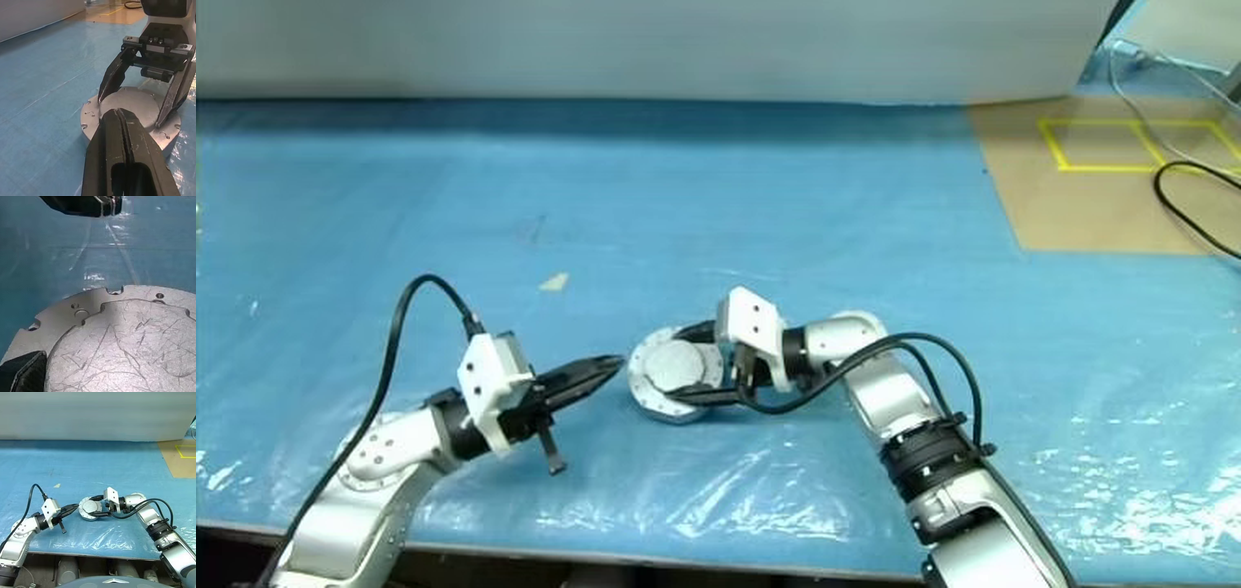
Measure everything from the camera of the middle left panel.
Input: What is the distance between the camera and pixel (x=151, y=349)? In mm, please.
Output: 95 mm
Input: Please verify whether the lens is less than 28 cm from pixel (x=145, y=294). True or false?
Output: true
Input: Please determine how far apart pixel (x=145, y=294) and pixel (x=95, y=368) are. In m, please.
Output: 0.042 m
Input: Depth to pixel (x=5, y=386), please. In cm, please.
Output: 7.7 cm
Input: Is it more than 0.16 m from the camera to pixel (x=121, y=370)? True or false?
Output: false
